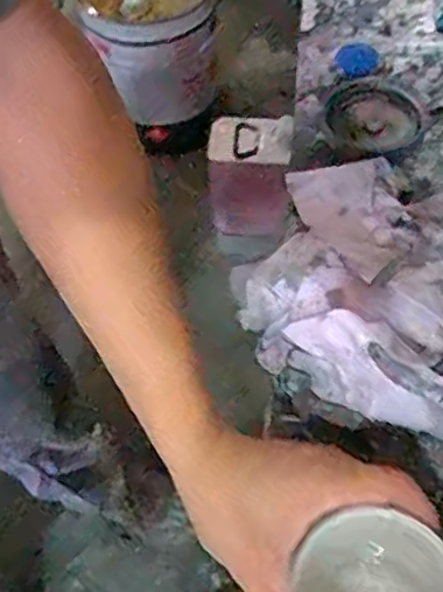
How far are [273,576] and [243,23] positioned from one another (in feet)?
4.97

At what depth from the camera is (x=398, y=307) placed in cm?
48.0

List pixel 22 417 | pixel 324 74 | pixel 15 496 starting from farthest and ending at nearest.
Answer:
pixel 15 496
pixel 22 417
pixel 324 74

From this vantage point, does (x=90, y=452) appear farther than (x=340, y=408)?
Yes

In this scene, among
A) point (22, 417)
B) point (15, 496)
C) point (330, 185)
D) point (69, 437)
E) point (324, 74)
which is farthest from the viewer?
point (15, 496)

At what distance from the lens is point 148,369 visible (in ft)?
1.35

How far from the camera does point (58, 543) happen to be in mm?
1136

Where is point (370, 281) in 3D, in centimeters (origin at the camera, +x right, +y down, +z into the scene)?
(10.6, -1.0, 50.3)

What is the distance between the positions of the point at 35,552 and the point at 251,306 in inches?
30.20

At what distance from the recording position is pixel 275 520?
400mm

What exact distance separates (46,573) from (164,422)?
2.671ft

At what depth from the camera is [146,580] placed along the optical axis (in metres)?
1.12

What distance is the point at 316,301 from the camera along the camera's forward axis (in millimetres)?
500

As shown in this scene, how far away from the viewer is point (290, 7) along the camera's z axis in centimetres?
162.8

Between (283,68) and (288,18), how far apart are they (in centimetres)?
12.2

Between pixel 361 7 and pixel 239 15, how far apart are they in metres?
0.99

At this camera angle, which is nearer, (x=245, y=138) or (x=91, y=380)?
(x=91, y=380)

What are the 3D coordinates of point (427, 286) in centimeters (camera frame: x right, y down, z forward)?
(14.9, -0.7, 50.8)

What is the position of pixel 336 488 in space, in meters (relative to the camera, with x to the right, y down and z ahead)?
(0.064, 0.106, 0.400)

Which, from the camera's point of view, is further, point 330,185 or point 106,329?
point 330,185

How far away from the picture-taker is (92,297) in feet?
1.35

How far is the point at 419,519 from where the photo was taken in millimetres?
388

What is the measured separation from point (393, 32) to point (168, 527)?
0.81m
